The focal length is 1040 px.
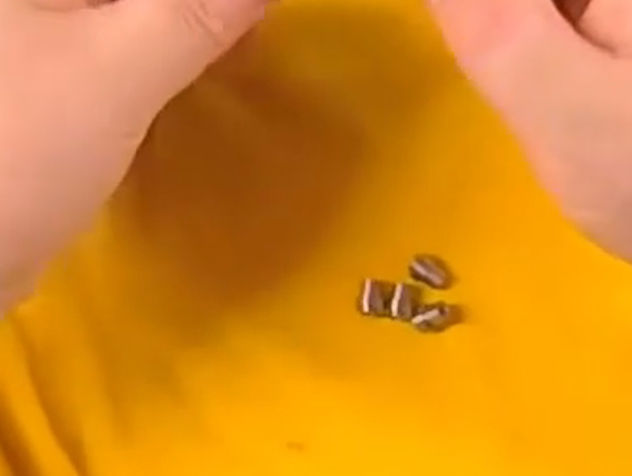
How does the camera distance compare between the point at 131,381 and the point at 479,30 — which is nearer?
the point at 479,30

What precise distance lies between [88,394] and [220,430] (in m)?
0.037

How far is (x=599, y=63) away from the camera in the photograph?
7.86 inches

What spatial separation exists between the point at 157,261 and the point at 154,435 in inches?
1.85

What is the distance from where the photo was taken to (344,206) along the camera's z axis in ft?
0.951

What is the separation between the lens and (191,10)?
222 millimetres

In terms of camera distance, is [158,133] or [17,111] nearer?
[17,111]

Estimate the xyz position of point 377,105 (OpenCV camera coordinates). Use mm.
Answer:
(17, -37, 293)

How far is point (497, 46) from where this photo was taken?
8.05 inches

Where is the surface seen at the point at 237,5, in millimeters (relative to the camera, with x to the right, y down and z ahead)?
(-17, -49, 225)

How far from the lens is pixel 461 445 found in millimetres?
285

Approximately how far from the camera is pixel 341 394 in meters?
0.284

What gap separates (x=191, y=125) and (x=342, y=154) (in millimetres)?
43

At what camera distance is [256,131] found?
0.291 meters

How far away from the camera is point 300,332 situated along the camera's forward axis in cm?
28.3

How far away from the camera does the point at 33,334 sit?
0.914ft

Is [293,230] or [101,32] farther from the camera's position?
[293,230]

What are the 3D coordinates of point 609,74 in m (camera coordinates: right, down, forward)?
(0.056, -0.031, 0.200)

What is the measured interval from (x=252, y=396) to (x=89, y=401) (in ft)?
0.142

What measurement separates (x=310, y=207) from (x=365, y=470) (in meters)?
0.074

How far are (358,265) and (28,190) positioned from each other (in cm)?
10.2
